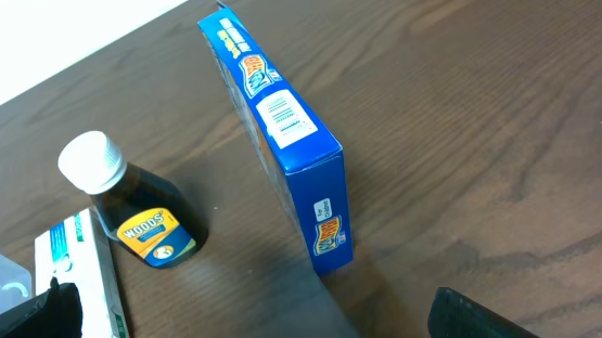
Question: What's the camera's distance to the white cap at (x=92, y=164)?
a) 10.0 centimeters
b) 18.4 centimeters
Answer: b

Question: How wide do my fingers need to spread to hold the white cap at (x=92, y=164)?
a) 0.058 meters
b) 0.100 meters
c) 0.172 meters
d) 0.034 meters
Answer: d

